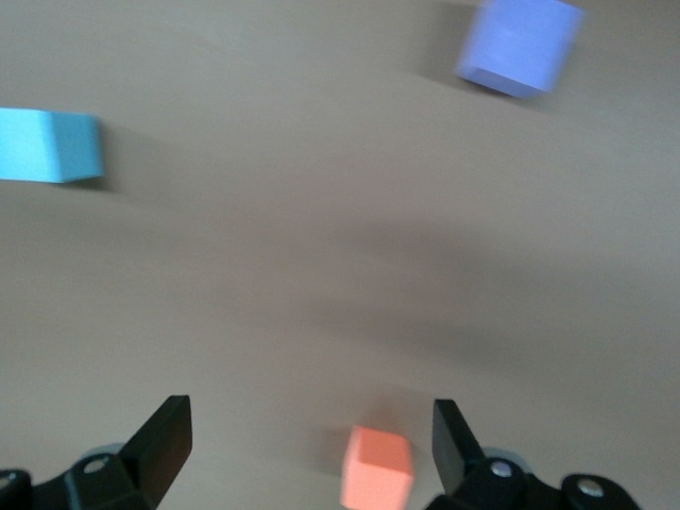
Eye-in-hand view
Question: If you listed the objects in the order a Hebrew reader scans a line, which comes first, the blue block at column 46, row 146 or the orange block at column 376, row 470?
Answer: the orange block

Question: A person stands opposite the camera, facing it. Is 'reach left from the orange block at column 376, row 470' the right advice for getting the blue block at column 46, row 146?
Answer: no

